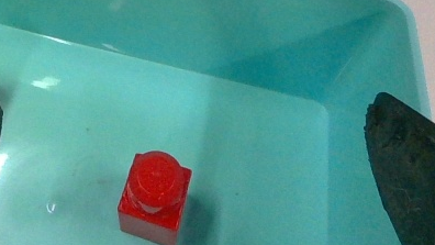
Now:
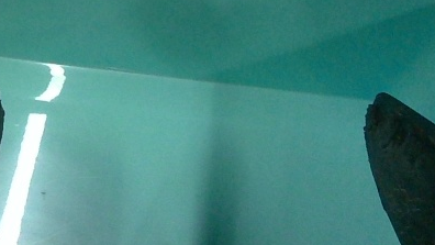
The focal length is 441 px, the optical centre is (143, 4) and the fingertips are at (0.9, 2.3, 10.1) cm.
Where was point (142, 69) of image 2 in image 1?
[161, 60]
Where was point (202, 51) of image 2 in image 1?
[204, 48]
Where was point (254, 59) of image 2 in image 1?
[239, 58]
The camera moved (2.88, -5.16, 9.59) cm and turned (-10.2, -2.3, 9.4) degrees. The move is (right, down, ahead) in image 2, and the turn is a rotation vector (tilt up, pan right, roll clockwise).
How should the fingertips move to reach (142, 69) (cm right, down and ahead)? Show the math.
Match in image 1: (161, 60)
Lens distortion: small
With the camera's turn undone = (161, 60) rotated by (10.2, 2.3, -9.4) degrees = (181, -24)
Disparity in y = -24 - 69 = -93 px
Pixels from centre = -24 - 4 = -28 px
Depth = (focal length · move down - pixels from centre · move ahead) / disparity = (441 · (-5.16) - (-28) · 9.59) / (-93) = (-2275.56 - (-268.52)) / (-93) = -2007.04 / (-93) = 21.6 cm
Right of the camera = (x - centre x) · depth / focal length = (142 - 143) · 21.6 / 441 = 0.0 cm
Down from the camera = (y - centre y) · depth / focal length = (69 - 4) · 21.6 / 441 = 3.2 cm
From the fingertips = (right, down, depth) - fingertips = (0.0, 3.2, 21.6) - (0.9, 2.3, 10.1) = (-0.9, 0.9, 11.5) cm
If I closed now, would that point be between the fingertips? no
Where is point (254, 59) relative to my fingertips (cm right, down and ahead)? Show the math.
Match in image 1: (239, 58)
Lens distortion: small
With the camera's turn undone = (239, 58) rotated by (10.2, 2.3, -9.4) degrees = (259, -38)
Disparity in y = -38 - 59 = -97 px
Pixels from centre = -38 - 4 = -42 px
Depth = (focal length · move down - pixels from centre · move ahead) / disparity = (441 · (-5.16) - (-42) · 9.59) / (-97) = (-2275.56 - (-402.78)) / (-97) = -1872.78 / (-97) = 19.3 cm
Right of the camera = (x - centre x) · depth / focal length = (254 - 143) · 19.3 / 441 = 4.9 cm
Down from the camera = (y - centre y) · depth / focal length = (59 - 4) · 19.3 / 441 = 2.4 cm
From the fingertips = (right, down, depth) - fingertips = (4.9, 2.4, 19.3) - (0.9, 2.3, 10.1) = (4.0, 0.1, 9.2) cm
If I closed now, would that point be between the fingertips? no
